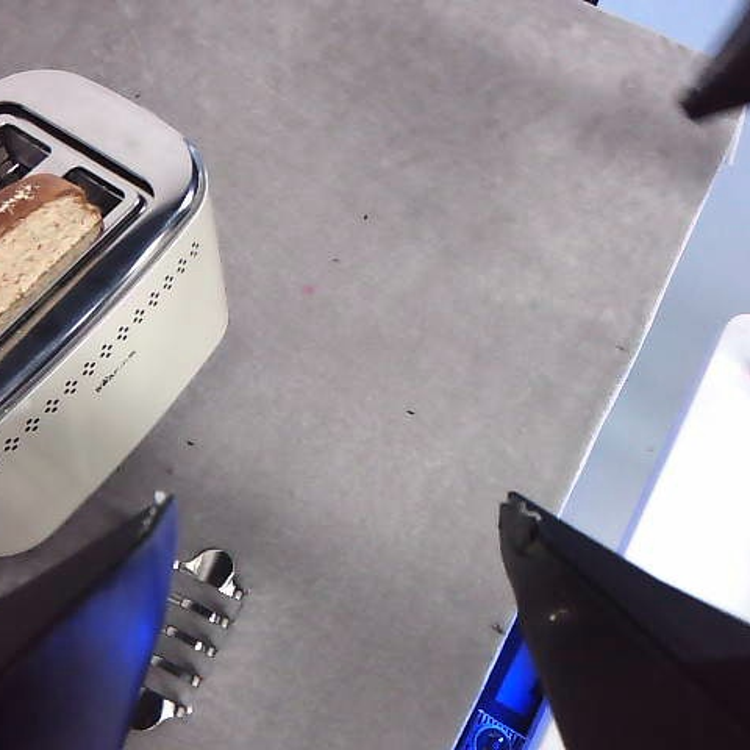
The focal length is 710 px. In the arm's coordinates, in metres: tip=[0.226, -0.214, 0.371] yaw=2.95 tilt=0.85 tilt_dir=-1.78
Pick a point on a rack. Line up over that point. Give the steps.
Rack: pixel (189, 633)
Spot straight below the gripper: (331, 691)
Gap right in the image ≈ -0.092 m
Gap up in the image ≈ 0.034 m
Image right, in the arm's axes = (cos(yaw), sin(yaw)) = (cos(2.95), sin(2.95)) = (-0.982, 0.190)
Image up, in the arm's axes = (-sin(yaw), cos(yaw)) = (-0.190, -0.982)
Move = gap right × image right + gap up × image up = -0.092 × (-0.982, 0.190) + 0.034 × (-0.190, -0.982) = (0.084, -0.051) m
Target = tip + move = (0.226, -0.214) + (0.084, -0.051) = (0.310, -0.265) m
Distance to move = √(0.084² + (-0.051)²) = 0.098 m
Lined up to begin with (within 0.02 m)? 0.098 ≥ 0.02, so no
